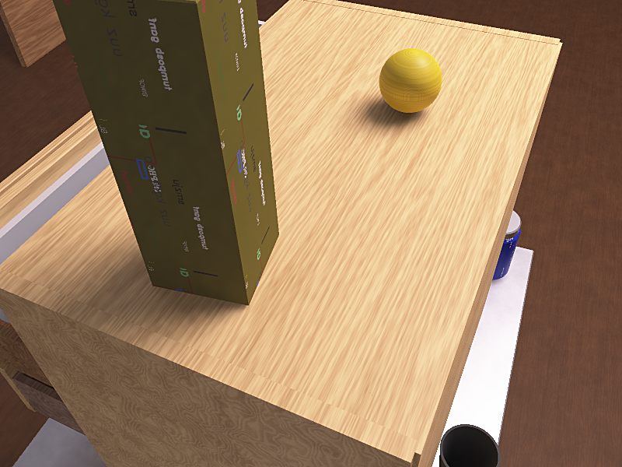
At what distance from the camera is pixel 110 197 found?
47.8 centimetres

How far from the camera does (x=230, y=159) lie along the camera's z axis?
1.037 feet

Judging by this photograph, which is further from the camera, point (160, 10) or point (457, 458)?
point (457, 458)

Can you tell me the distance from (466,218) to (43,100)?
9.143 ft

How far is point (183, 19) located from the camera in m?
0.25

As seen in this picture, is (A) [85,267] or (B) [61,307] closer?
(B) [61,307]

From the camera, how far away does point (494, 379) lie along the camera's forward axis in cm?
86.4

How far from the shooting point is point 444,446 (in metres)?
0.72

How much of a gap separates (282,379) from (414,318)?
0.10 meters

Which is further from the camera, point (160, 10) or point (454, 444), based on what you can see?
point (454, 444)

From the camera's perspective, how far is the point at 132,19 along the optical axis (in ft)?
0.86

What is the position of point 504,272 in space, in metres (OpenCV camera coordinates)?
(0.326, 0.066, 0.986)

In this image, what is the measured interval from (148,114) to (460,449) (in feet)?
2.04

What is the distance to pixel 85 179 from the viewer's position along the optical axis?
56.9 centimetres

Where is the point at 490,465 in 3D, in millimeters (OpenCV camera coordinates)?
(216, 278, 705)

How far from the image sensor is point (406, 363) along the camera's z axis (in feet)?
1.19

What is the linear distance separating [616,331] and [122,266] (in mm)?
1752

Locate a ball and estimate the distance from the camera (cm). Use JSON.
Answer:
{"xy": [410, 80], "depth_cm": 50.7}
